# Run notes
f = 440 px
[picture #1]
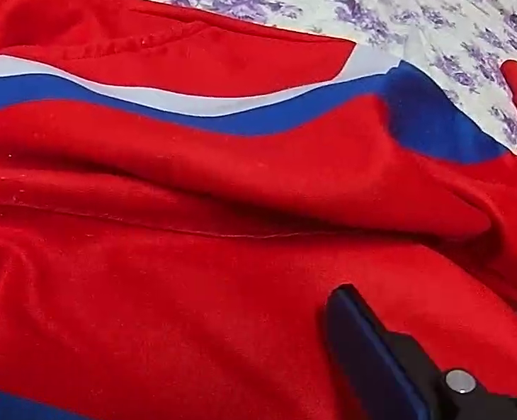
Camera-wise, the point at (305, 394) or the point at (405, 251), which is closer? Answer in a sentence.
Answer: Checking the point at (305, 394) against the point at (405, 251), the one with less depth is the point at (305, 394).
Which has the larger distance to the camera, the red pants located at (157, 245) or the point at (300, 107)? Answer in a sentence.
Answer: Of the red pants located at (157, 245) and the point at (300, 107), the one farther from the camera is the point at (300, 107).
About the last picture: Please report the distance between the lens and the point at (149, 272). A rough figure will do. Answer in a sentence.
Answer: The point at (149, 272) lies at roughly 5 inches from the camera.
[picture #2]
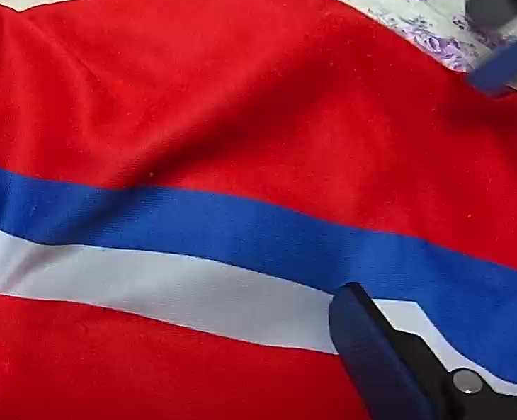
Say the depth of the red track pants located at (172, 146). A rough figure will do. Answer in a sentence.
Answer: The red track pants located at (172, 146) are at a depth of 5 inches.
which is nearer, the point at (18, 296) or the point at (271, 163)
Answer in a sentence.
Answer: Of the point at (18, 296) and the point at (271, 163), the lower depth value goes to the point at (18, 296).
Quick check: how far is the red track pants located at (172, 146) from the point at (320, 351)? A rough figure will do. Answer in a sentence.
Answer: The actual distance between the red track pants located at (172, 146) and the point at (320, 351) is close to 3 inches.
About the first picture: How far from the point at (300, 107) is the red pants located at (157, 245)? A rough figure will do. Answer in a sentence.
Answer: The straight-line distance between the red pants located at (157, 245) and the point at (300, 107) is 3 inches.
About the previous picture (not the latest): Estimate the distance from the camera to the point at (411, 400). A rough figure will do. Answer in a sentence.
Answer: The point at (411, 400) appears at a camera distance of 3 inches.
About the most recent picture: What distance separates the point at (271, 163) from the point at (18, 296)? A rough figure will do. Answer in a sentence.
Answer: The actual distance between the point at (271, 163) and the point at (18, 296) is close to 3 inches.
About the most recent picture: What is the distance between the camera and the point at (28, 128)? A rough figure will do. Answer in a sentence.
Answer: The camera is separated from the point at (28, 128) by 4 inches.
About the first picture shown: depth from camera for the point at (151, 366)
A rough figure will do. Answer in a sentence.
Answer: The point at (151, 366) is at a depth of 4 inches.
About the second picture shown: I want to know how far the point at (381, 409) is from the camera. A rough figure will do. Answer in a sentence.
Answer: The point at (381, 409) has a depth from the camera of 4 inches.
